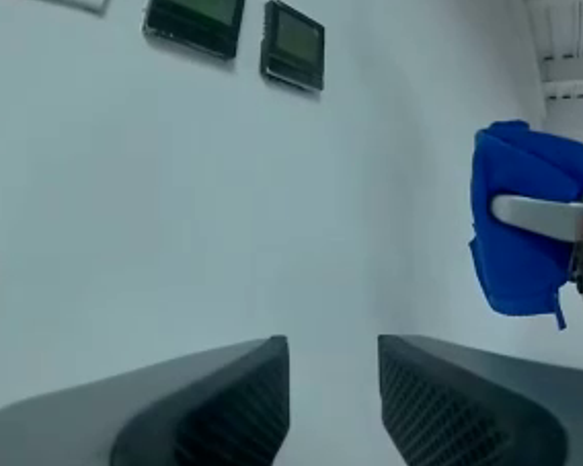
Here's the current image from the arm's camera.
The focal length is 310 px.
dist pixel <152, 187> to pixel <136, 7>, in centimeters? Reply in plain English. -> Around 15.0 cm, point to point.
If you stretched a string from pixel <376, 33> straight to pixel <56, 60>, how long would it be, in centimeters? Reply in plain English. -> About 41.9 cm apart.
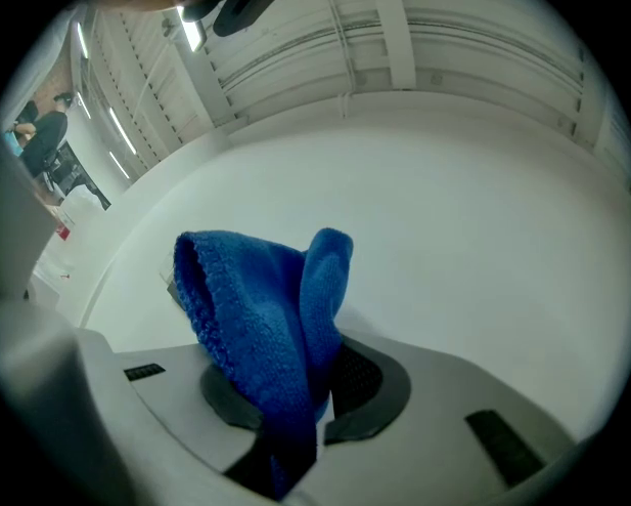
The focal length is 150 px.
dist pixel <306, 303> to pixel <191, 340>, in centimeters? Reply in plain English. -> Around 17.6 cm, point to point.
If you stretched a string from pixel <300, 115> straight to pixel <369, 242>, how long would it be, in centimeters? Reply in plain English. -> About 98.8 cm apart.
